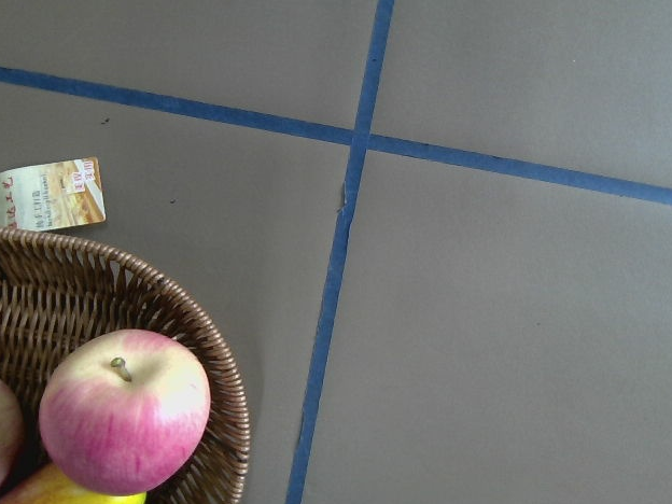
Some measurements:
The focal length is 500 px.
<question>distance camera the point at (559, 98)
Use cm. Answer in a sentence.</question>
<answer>The distance from the camera to the point at (559, 98) comes out to 31.5cm.</answer>
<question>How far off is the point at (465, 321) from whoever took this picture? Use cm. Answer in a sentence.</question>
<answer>From where the picture was taken, the point at (465, 321) is about 32.3cm away.</answer>
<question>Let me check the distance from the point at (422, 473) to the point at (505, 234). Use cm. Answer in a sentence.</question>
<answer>The point at (422, 473) and the point at (505, 234) are 16.5cm apart.</answer>
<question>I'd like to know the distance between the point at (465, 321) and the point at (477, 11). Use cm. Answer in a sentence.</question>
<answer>The distance of the point at (465, 321) from the point at (477, 11) is about 19.7cm.</answer>
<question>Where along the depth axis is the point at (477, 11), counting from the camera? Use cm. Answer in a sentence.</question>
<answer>The distance from the camera to the point at (477, 11) is 31.2cm.</answer>
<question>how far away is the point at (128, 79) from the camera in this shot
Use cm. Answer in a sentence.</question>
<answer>From the viewpoint of this photo, the point at (128, 79) is 31.1cm away.</answer>
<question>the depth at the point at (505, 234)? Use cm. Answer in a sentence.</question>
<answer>The point at (505, 234) lies at roughly 32.0cm from the camera.</answer>
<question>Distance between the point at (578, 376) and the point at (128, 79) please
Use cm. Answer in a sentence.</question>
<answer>The point at (128, 79) lies at a distance from the point at (578, 376) of about 34.5cm.</answer>
